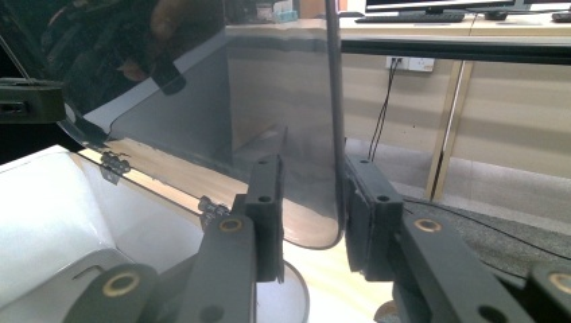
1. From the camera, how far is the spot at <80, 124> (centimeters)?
about 21.8 centimeters
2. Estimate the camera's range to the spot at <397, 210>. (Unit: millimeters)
about 74 millimeters
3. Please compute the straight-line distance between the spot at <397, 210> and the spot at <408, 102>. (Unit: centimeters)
about 121.8 centimeters
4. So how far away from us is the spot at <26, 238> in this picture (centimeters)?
about 21.5 centimeters
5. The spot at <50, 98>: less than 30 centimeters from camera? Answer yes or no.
yes
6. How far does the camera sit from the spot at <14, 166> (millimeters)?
about 200 millimeters
